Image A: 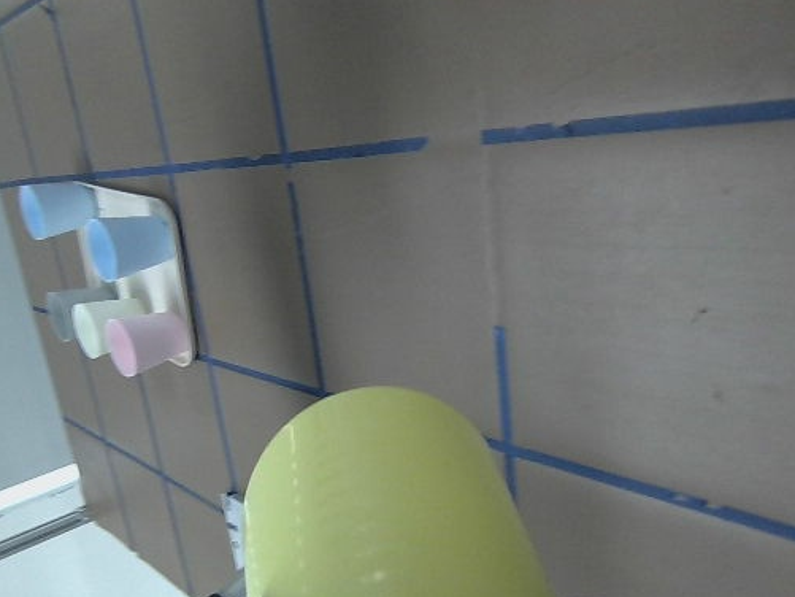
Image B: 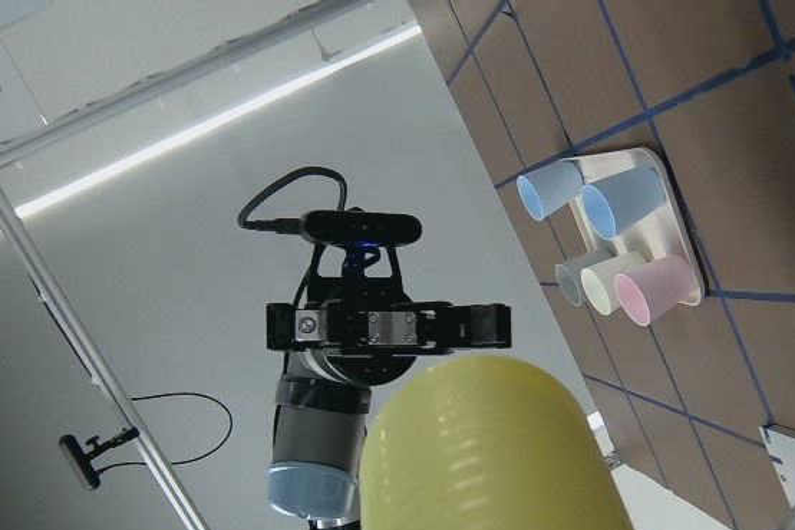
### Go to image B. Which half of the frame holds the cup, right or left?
right

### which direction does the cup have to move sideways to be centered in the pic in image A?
right

